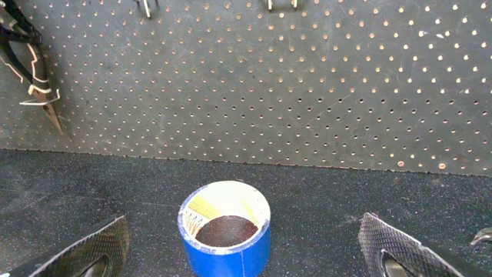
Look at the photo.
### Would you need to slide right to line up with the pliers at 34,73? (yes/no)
no

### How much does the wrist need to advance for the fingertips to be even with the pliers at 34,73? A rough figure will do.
28 cm

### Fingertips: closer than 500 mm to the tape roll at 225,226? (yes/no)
yes

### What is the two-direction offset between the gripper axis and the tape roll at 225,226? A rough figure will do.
left 2 cm / down 15 cm

